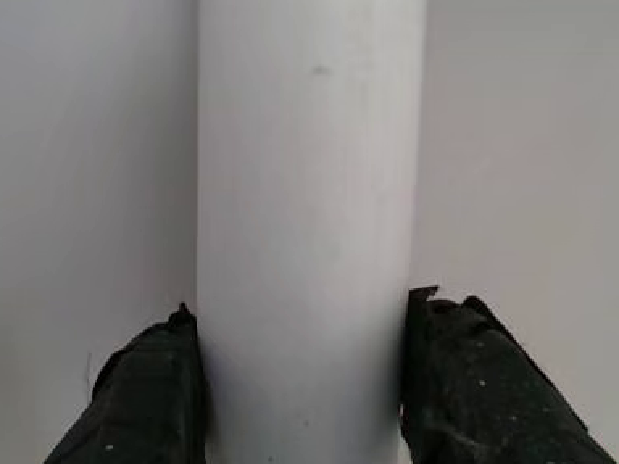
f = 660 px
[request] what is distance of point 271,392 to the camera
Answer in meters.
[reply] 0.08 meters.
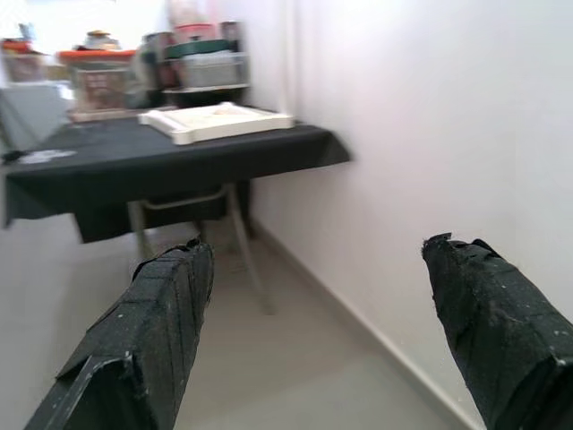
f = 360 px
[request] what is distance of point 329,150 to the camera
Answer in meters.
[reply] 1.04 meters.
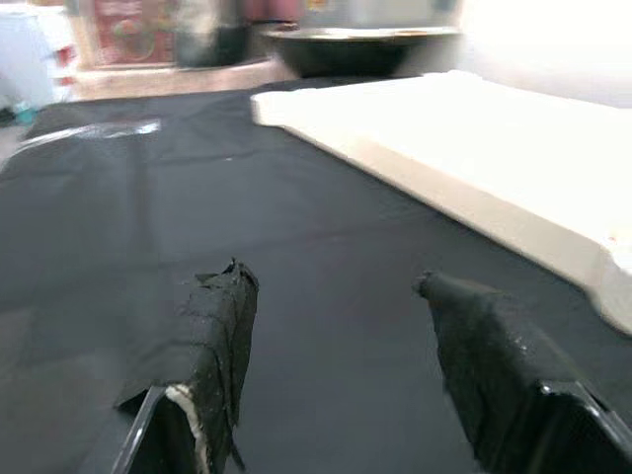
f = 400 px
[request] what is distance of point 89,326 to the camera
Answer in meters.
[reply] 0.23 meters.
